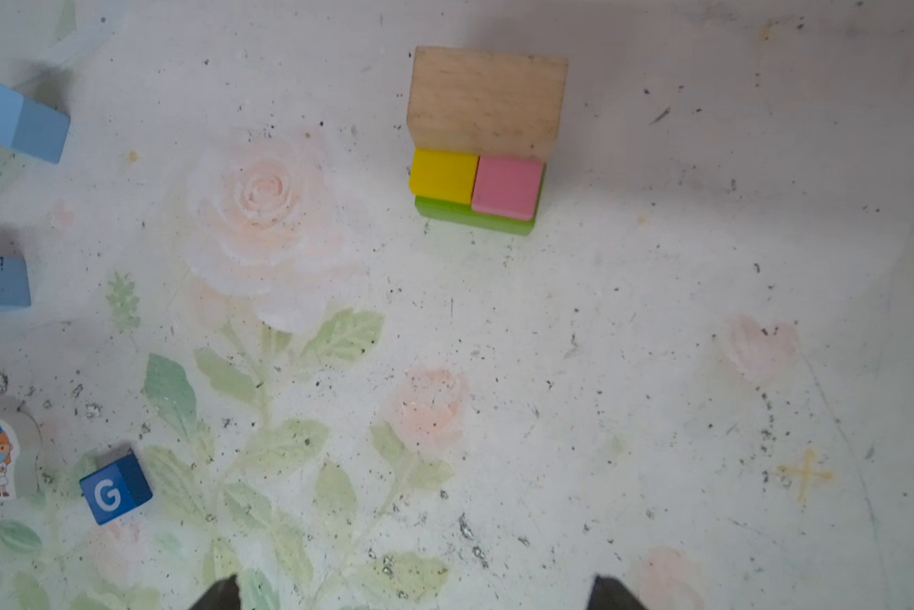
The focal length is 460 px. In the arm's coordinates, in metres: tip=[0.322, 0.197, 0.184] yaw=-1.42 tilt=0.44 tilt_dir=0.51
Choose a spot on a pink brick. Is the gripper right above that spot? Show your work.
Pink brick: at (507, 183)
Where the gripper would land: (459, 417)
Offset right in the picture ≈ 0.024 m
Offset up in the picture ≈ 0.111 m
Picture right, in the arm's axes = (cos(yaw), sin(yaw)) = (cos(-1.42), sin(-1.42)) = (0.150, -0.989)
Picture up, in the arm's axes = (-sin(yaw), cos(yaw)) = (0.989, 0.150)
Move = offset right * picture right + offset up * picture up = 0.024 * (0.150, -0.989) + 0.111 * (0.989, 0.150) = (0.113, -0.007) m
New position = tip + move = (0.322, 0.197) + (0.113, -0.007) = (0.435, 0.190) m
Distance to move = sqrt(0.113^2 + (-0.007)^2) = 0.113 m
Lined up (within 0.02 m)? 0.113 >= 0.02, so no
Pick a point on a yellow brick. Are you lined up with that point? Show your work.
Yellow brick: at (443, 174)
Where the gripper would land: (459, 417)
Offset right in the picture ≈ -0.006 m
Offset up in the picture ≈ 0.115 m
Picture right, in the arm's axes = (cos(yaw), sin(yaw)) = (cos(-1.42), sin(-1.42)) = (0.150, -0.989)
Picture up, in the arm's axes = (-sin(yaw), cos(yaw)) = (0.989, 0.150)
Move = offset right * picture right + offset up * picture up = -0.006 * (0.150, -0.989) + 0.115 * (0.989, 0.150) = (0.113, 0.023) m
New position = tip + move = (0.322, 0.197) + (0.113, 0.023) = (0.435, 0.220) m
Distance to move = sqrt(0.113^2 + 0.023^2) = 0.115 m
Lined up (within 0.02 m)? 0.115 >= 0.02, so no
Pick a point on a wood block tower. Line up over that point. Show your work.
Wood block tower: at (484, 99)
Where the gripper would land: (459, 417)
Offset right in the picture ≈ 0.013 m
Offset up in the picture ≈ 0.134 m
Picture right, in the arm's axes = (cos(yaw), sin(yaw)) = (cos(-1.42), sin(-1.42)) = (0.150, -0.989)
Picture up, in the arm's axes = (-sin(yaw), cos(yaw)) = (0.989, 0.150)
Move = offset right * picture right + offset up * picture up = 0.013 * (0.150, -0.989) + 0.134 * (0.989, 0.150) = (0.134, 0.007) m
New position = tip + move = (0.322, 0.197) + (0.134, 0.007) = (0.456, 0.204) m
Distance to move = sqrt(0.134^2 + 0.007^2) = 0.134 m
Lined up before the move (within 0.02 m)? 0.134 >= 0.02, so no
